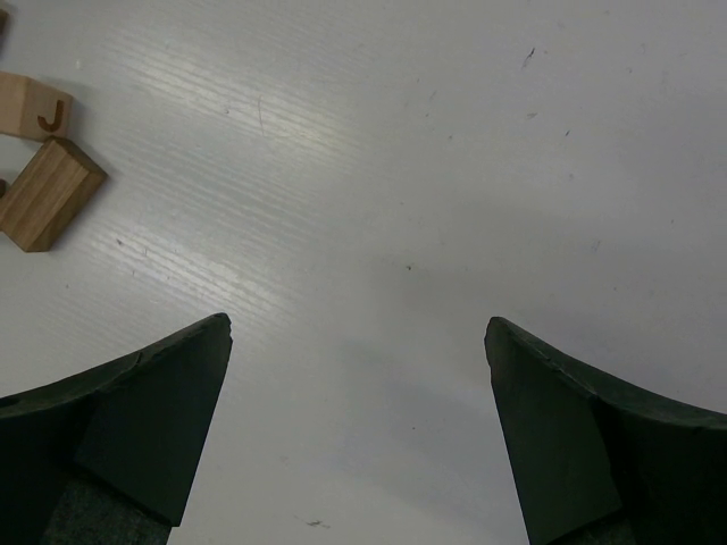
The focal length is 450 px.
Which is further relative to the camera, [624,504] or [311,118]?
[311,118]

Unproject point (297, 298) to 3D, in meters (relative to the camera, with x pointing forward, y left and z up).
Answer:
(0.244, 0.041, -0.015)

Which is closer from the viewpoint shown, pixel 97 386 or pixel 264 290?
pixel 97 386

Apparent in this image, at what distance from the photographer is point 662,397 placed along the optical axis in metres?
0.081

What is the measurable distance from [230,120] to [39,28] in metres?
0.120

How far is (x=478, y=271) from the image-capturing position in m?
0.234

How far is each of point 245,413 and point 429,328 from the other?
115 mm

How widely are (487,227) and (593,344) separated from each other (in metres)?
0.082

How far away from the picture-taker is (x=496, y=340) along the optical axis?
0.136 m

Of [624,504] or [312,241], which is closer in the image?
[624,504]

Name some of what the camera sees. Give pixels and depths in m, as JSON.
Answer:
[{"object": "tan block", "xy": [46, 193], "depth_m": 0.237}]

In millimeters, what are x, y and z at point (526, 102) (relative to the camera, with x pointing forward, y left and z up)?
(225, -78, 85)

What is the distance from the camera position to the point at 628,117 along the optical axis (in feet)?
0.725

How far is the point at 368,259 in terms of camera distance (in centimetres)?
23.9

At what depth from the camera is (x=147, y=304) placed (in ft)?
0.827

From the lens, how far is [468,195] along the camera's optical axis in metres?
0.231

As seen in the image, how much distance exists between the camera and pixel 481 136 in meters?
0.228

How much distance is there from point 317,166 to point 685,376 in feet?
0.725
